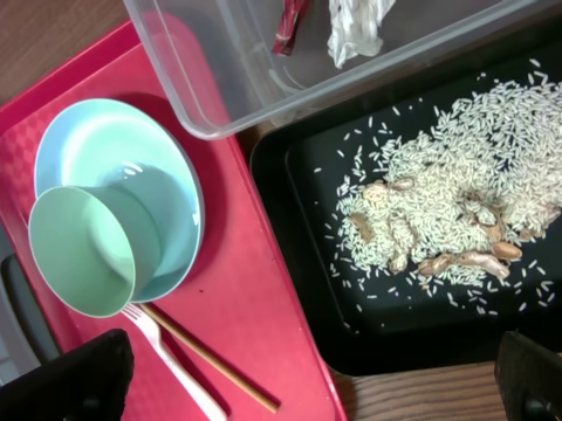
**Question:** Does the pale mint-green bowl at <91, 228> fit in 1.9 inches of space side to side? Answer in JSON.
**Answer:** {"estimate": false}

